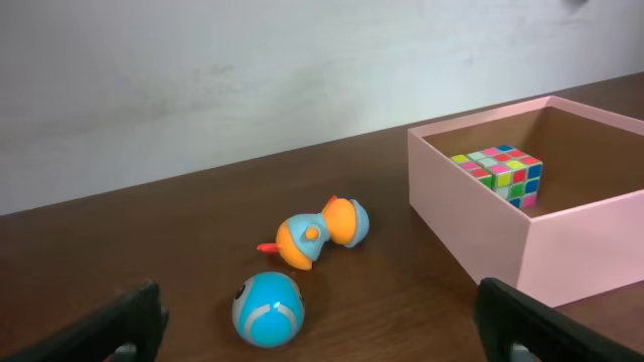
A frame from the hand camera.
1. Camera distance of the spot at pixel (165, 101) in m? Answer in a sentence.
Its depth is about 0.55 m.
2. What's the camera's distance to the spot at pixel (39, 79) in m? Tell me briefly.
Maybe 0.50 m.
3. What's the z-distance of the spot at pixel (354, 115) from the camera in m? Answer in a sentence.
I'd estimate 0.62 m.
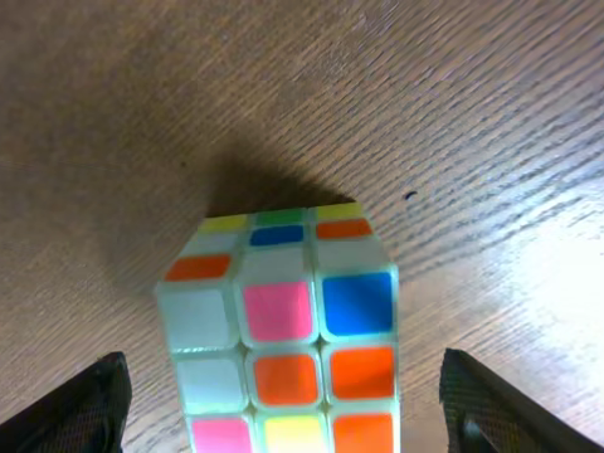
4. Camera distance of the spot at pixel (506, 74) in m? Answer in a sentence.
Its depth is about 0.13 m.
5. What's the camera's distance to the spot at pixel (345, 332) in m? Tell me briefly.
Maybe 0.10 m.
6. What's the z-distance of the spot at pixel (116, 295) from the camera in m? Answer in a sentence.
I'd estimate 0.16 m.
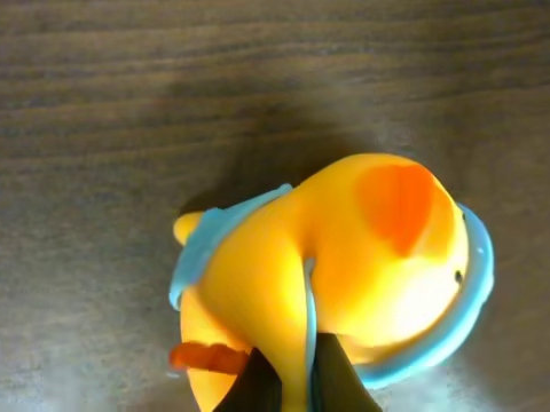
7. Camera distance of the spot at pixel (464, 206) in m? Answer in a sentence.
Its depth is about 0.13 m.
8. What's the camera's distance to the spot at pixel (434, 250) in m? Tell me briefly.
Maybe 0.08 m.
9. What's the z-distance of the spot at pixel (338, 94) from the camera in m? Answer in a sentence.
I'd estimate 0.12 m.
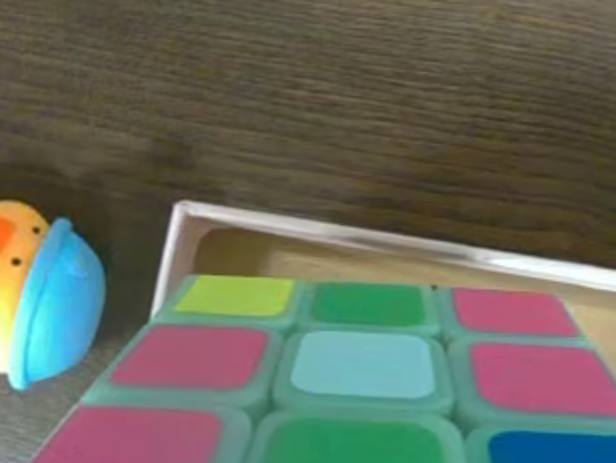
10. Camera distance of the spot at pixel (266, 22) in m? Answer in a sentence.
Its depth is about 0.24 m.
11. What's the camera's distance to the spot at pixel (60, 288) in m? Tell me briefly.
Maybe 0.20 m.
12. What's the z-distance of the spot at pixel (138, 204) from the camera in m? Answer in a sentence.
I'd estimate 0.24 m.
